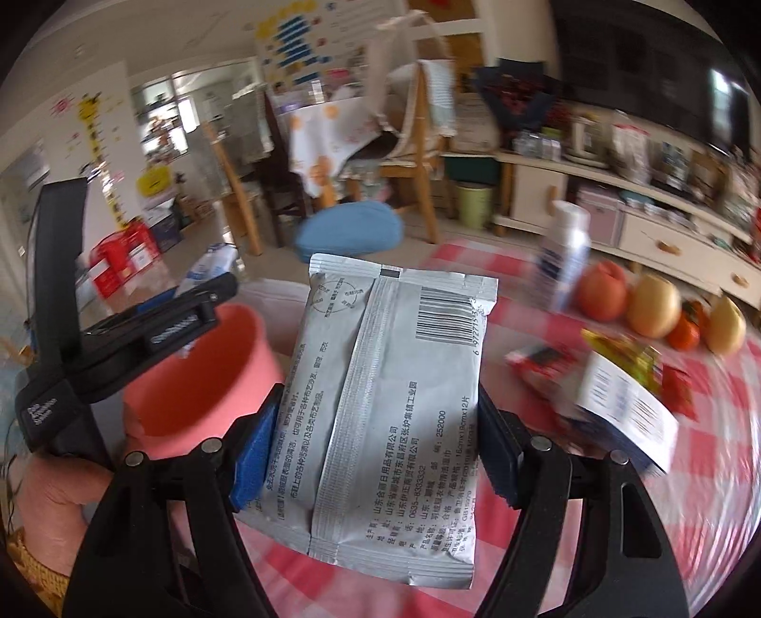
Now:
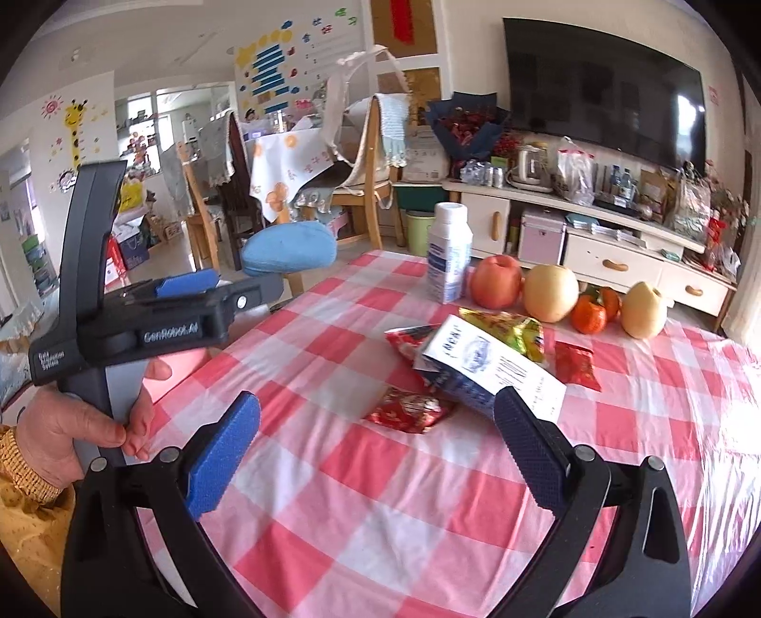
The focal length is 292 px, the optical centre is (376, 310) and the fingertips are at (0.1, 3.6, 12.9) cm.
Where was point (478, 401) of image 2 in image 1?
[621, 449]
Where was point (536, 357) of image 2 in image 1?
[653, 388]
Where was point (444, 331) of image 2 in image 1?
[592, 374]
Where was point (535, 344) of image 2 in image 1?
[652, 374]
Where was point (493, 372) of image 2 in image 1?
[631, 417]
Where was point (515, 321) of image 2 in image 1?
[636, 348]
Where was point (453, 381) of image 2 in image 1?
[602, 432]
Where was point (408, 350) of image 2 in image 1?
[538, 383]
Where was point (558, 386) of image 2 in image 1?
[672, 421]
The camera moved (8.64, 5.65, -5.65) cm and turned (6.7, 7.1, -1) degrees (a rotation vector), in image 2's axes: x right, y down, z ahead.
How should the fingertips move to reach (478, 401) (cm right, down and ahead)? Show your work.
Match in image 1: (621, 449)
Lens distortion: too large to triangulate
Depth by eye ≈ 20.8 cm
Right of the camera ≈ 7.9 cm
Down from the camera ≈ 7.0 cm
From the fingertips = (right, down, depth) − fingertips = (7.9, 7.0, 20.8) − (0.1, 3.6, 12.9) = (7.8, 3.4, 7.9) cm
Is that point where the fingertips would close? no
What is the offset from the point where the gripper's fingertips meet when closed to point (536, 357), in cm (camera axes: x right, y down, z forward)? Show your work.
Match in image 1: (653, 388)
Lens distortion: too large to triangulate
Depth by eye ≈ 25.9 cm
Right of the camera ≈ 16.1 cm
Down from the camera ≈ 4.7 cm
From the fingertips = (right, down, depth) − fingertips = (16.1, 4.7, 25.9) − (0.1, 3.6, 12.9) = (16.0, 1.1, 13.0) cm
Is that point where the fingertips would close? no
